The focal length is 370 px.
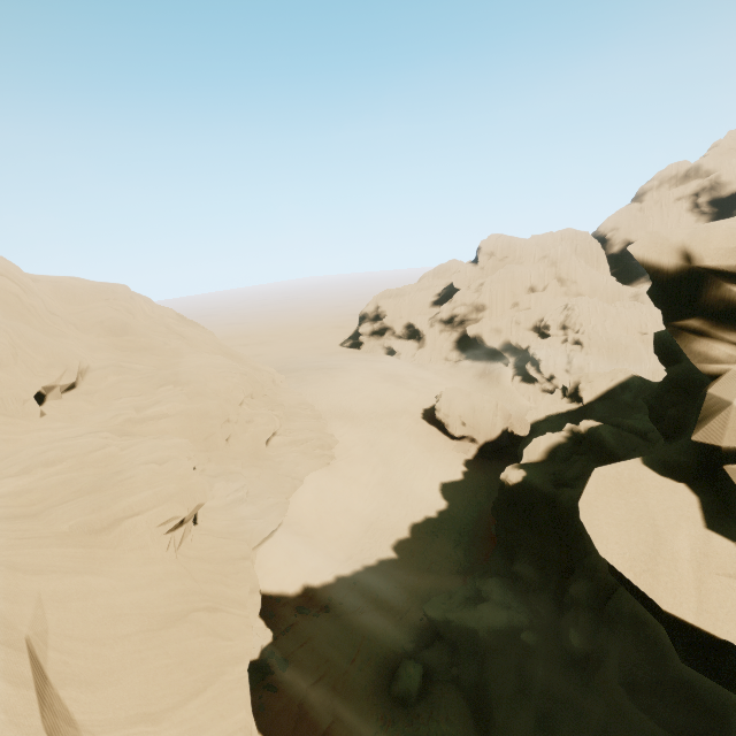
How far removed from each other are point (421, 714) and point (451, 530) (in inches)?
631

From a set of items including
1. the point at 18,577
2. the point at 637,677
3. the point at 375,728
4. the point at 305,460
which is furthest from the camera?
the point at 305,460

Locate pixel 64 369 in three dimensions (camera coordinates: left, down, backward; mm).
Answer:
(16327, 93, -19828)

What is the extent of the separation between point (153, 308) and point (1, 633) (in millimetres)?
31163

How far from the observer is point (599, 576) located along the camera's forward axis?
16422 mm

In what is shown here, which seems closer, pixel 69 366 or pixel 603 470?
pixel 603 470

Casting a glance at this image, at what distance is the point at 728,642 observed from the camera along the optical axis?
3.63 m

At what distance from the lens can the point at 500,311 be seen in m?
79.6

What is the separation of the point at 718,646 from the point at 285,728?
1673cm

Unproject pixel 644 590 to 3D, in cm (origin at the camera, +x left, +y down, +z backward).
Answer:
(-306, 246, -407)

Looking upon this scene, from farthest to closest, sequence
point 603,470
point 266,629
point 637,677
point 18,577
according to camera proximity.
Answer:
point 266,629 → point 637,677 → point 18,577 → point 603,470

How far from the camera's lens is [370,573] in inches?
1017

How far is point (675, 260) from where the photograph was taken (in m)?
5.79

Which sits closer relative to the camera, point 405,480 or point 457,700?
point 457,700

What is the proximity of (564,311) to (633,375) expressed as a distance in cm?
3465

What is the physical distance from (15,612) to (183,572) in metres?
6.56

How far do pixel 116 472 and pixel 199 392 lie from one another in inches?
424

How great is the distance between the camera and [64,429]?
57.2 ft

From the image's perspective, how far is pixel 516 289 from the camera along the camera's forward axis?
78875 mm

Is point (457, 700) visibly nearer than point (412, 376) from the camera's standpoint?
Yes

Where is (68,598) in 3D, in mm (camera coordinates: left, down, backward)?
(8249, 6349, -10133)

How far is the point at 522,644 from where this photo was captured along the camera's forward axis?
1686 centimetres

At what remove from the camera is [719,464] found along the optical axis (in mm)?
4574
